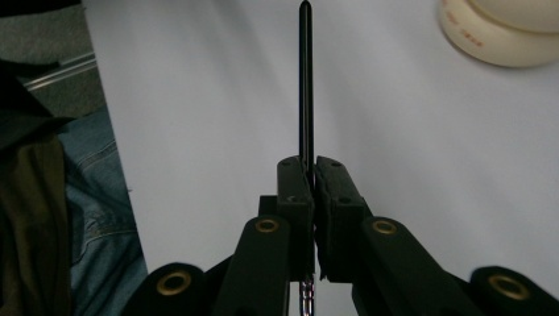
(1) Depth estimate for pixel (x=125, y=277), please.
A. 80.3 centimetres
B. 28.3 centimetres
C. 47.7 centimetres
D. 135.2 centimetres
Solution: B.
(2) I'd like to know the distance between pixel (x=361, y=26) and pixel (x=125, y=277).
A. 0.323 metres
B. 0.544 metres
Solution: A.
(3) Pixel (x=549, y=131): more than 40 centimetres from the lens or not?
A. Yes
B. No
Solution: B.
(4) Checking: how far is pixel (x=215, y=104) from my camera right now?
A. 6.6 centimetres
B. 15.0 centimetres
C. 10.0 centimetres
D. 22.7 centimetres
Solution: D.
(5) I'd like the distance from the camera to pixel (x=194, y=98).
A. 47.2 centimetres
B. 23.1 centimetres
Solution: B.
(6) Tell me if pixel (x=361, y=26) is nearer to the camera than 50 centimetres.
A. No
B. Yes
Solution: B.
